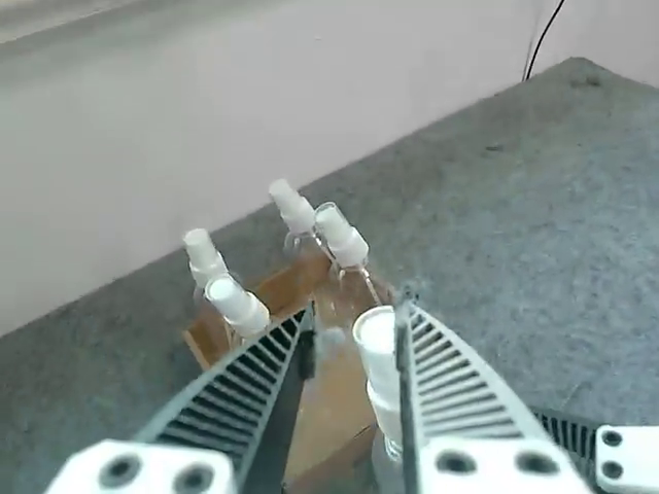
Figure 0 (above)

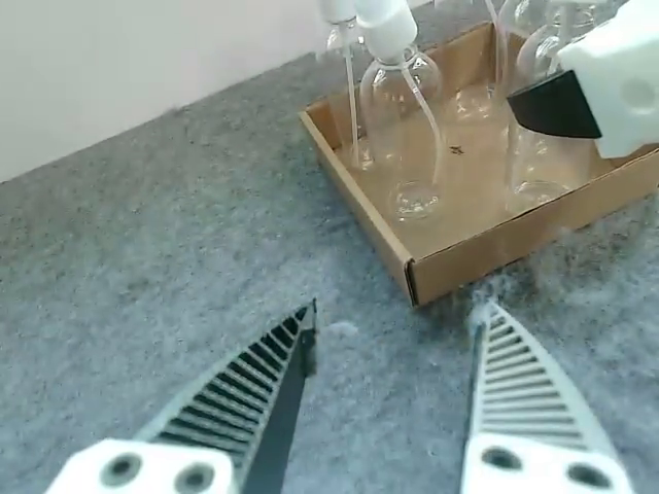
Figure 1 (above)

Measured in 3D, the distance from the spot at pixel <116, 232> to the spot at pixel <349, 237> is 18 cm.
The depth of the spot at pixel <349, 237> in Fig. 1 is 28 cm.
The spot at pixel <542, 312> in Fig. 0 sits 38 cm from the camera.
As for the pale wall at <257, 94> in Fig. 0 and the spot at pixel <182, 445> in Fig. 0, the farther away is the pale wall at <257, 94> in Fig. 0.
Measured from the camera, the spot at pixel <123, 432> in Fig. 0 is 36 cm away.
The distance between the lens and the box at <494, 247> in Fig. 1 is 23 cm.
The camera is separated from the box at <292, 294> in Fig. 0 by 42 cm.
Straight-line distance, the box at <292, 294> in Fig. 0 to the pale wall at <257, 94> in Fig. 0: 20 cm.
